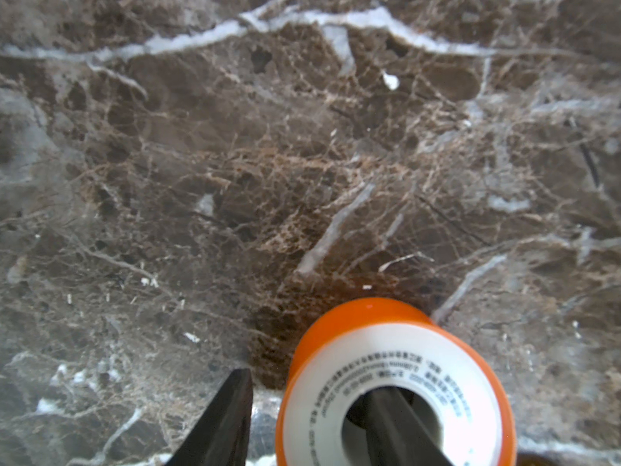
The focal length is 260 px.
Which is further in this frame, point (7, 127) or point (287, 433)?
point (7, 127)

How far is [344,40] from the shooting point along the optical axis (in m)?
0.098

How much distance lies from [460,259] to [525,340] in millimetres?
39

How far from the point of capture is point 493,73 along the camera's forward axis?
9.7cm

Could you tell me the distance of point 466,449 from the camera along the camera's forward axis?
78 mm

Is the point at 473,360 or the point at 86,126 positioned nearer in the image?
the point at 473,360

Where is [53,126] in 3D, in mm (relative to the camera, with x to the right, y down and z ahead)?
(-102, -40, 102)

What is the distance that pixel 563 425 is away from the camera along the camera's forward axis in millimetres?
103

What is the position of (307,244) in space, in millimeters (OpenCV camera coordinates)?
(-1, 4, 102)

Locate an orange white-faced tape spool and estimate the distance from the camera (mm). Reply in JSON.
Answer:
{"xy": [392, 347], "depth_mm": 78}

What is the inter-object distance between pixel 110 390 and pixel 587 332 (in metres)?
0.191

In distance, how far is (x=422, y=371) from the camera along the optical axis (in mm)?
77

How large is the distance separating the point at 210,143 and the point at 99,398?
0.109 meters

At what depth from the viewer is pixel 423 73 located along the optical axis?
98 mm

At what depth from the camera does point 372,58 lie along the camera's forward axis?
0.098 meters

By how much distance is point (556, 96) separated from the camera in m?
0.097

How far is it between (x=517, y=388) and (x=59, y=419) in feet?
0.614
